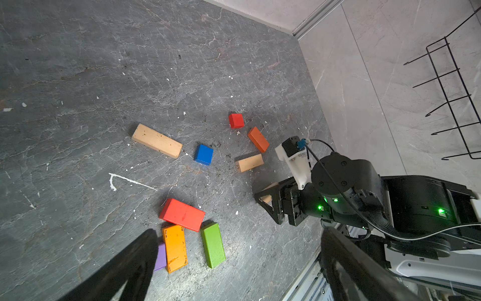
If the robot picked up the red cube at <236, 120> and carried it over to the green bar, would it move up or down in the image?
down
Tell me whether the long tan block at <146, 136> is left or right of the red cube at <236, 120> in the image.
left
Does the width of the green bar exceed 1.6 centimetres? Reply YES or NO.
YES
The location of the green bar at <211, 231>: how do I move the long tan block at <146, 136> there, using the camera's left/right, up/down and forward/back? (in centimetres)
right by 10.1, down by 15.5, forward by 2.4
